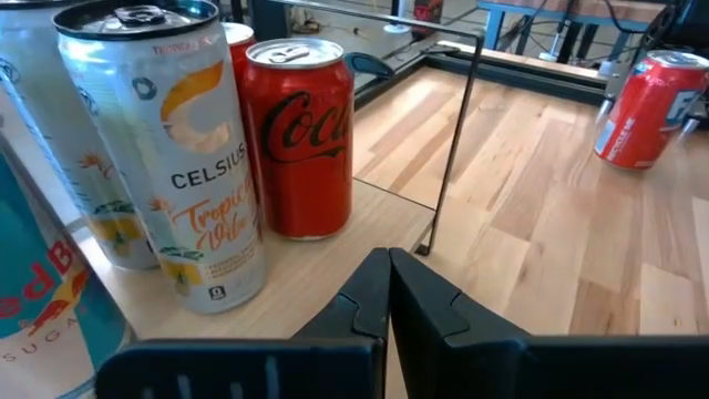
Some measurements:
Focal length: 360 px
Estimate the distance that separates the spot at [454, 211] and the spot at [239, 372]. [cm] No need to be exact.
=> The vector from the spot at [454, 211] to the spot at [239, 372] has a length of 34 centimetres.
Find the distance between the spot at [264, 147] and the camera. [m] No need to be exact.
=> From the lens, the spot at [264, 147] is about 0.21 metres away.
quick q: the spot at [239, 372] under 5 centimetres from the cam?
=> Yes.
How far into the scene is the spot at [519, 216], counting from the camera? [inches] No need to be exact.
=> The camera is separated from the spot at [519, 216] by 14 inches.
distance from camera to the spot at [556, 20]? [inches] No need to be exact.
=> From where the picture was taken, the spot at [556, 20] is about 55 inches away.
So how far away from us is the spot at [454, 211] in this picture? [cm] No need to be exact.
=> Seen from the camera, the spot at [454, 211] lies at a depth of 36 centimetres.
